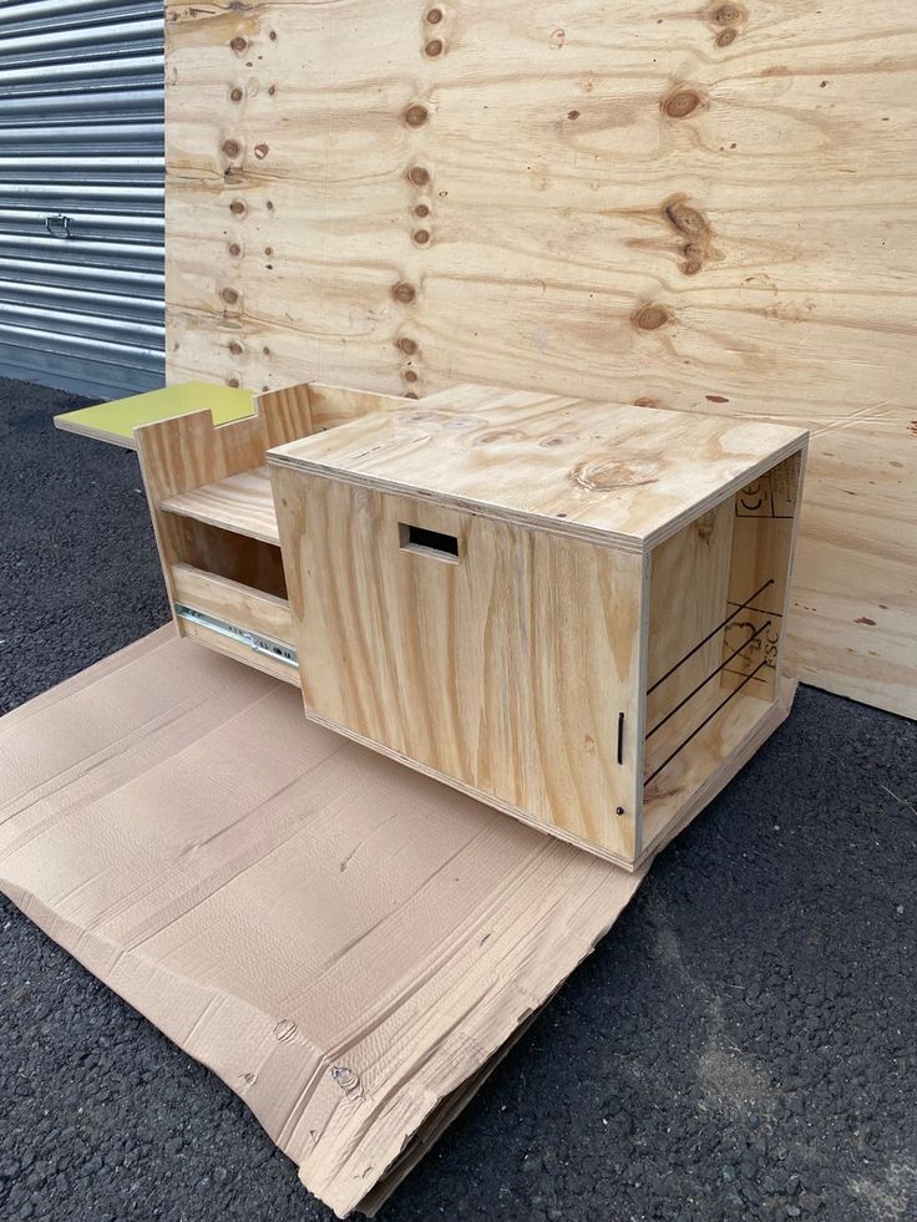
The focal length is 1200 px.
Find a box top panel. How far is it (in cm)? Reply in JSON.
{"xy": [550, 460], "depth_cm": 156.1}
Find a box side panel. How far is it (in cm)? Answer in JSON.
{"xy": [470, 650], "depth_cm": 154.1}
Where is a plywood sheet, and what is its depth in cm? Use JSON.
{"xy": [156, 410], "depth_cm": 240.2}
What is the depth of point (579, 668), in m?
1.45
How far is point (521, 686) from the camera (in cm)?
151.0
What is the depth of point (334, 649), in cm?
171.8
